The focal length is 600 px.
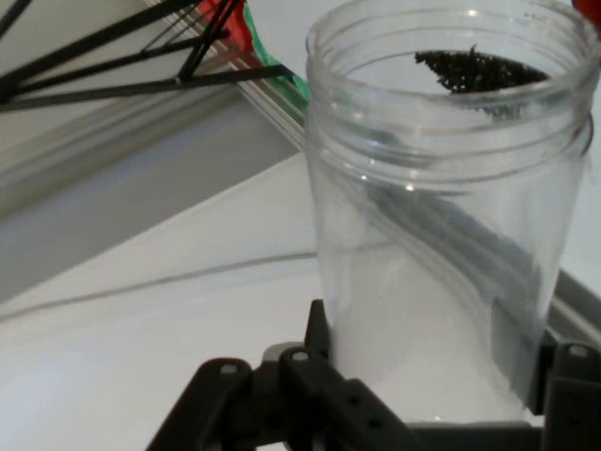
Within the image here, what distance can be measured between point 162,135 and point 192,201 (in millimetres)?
229

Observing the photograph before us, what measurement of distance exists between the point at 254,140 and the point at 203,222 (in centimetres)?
20.7

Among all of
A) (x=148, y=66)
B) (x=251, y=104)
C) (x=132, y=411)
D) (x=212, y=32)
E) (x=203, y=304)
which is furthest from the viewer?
(x=148, y=66)

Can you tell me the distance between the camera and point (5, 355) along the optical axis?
79.9cm

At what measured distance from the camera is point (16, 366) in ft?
2.56

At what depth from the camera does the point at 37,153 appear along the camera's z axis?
1045 millimetres

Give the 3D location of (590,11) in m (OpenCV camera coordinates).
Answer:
(0.110, -0.081, 0.228)

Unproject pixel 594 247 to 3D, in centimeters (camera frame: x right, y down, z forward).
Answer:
(19.2, 1.4, 39.4)

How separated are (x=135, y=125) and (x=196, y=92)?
0.13 m

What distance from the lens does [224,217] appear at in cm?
90.7

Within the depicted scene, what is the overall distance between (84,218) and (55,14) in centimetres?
101.6

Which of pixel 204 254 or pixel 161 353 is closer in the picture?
pixel 161 353

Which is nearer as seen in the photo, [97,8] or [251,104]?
[251,104]

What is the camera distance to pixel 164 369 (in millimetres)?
722

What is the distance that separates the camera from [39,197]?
1.07 m

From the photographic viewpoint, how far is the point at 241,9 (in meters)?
1.02

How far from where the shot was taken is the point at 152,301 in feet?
2.65

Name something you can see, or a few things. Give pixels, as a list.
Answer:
- jar (437,233)
